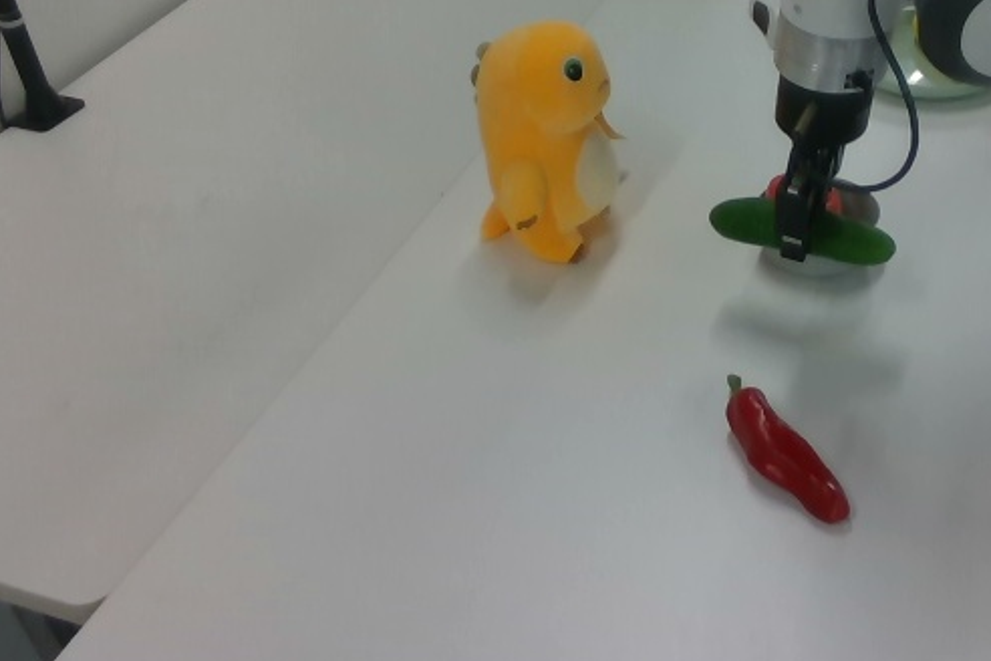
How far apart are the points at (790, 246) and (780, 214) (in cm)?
5.6
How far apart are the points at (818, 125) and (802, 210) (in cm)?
6.9
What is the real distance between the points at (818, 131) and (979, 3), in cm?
19.9
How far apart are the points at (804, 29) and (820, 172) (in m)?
0.14
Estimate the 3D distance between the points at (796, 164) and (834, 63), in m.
0.10
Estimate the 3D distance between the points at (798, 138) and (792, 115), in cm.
1.9
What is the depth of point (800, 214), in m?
0.97
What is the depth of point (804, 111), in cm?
94.5
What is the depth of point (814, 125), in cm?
94.9
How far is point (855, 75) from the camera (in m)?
0.91
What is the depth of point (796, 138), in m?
0.96
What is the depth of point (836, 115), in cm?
94.0
